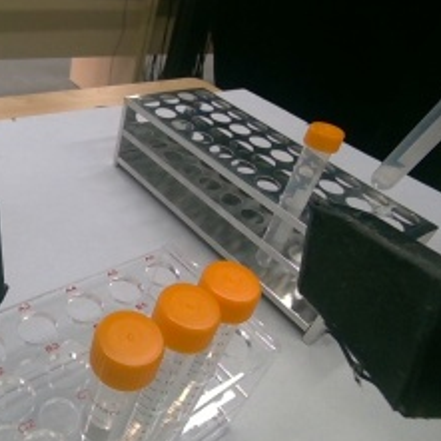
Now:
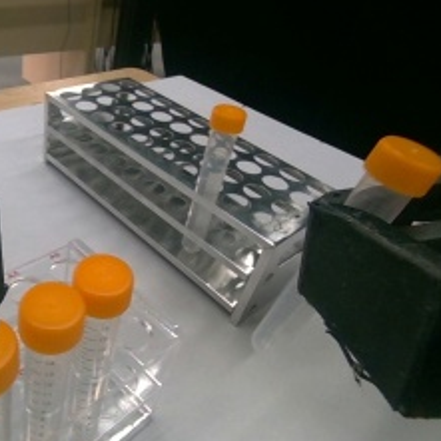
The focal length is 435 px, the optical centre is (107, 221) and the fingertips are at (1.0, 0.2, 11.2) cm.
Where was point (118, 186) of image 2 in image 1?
[193, 194]
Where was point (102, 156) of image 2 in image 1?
[177, 163]
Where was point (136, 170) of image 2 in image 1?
[212, 180]
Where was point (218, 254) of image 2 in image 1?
[296, 270]
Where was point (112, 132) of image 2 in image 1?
[192, 141]
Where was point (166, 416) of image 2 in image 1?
[243, 428]
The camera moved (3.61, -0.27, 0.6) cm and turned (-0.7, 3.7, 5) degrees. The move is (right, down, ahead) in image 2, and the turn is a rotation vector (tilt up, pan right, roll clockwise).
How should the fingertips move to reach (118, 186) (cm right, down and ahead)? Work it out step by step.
In image 1: (193, 194)
Lens distortion: small
With the camera's turn undone = (193, 194) rotated by (0.7, -3.7, -5) degrees = (161, 183)
Parallax in x = 161 − 118 = 43 px
Pixels from centre = 161 − 107 = 54 px
Depth = (focal length × move right − pixels from centre × move ahead) ÷ parallax = (435 × 3.61 − 54 × 0.6) ÷ 43 = (1570.35 − 32.4) ÷ 43 = 1537.95 ÷ 43 = 35.8 cm
Right of the camera = (x − centre x) × depth ÷ focal length = (118 − 107) × 35.8 ÷ 435 = 0.9 cm
Down from the camera = (y − centre y) × depth ÷ focal length = (186 − 221) × 35.8 ÷ 435 = -2.9 cm
Offset = (right, down, depth) − fingertips = (0.9, -2.9, 35.8) − (1.0, 0.2, 11.2) = (-0.1, -3.1, 24.6) cm
Between the fingers? no
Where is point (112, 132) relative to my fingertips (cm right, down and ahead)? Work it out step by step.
In image 1: (192, 141)
Lens distortion: small
With the camera's turn undone = (192, 141) rotated by (0.7, -3.7, -5) degrees = (156, 130)
Parallax in x = 156 − 112 = 44 px
Pixels from centre = 156 − 107 = 49 px
Depth = (focal length × move right − pixels from centre × move ahead) ÷ parallax = (435 × 3.61 − 49 × 0.6) ÷ 44 = (1570.35 − 29.4) ÷ 44 = 1540.95 ÷ 44 = 35.0 cm
Right of the camera = (x − centre x) × depth ÷ focal length = (112 − 107) × 35.0 ÷ 435 = 0.4 cm
Down from the camera = (y − centre y) × depth ÷ focal length = (132 − 221) × 35.0 ÷ 435 = -7.2 cm
Offset = (right, down, depth) − fingertips = (0.4, -7.2, 35.0) − (1.0, 0.2, 11.2) = (-0.6, -7.4, 23.8) cm
Between the fingers? no
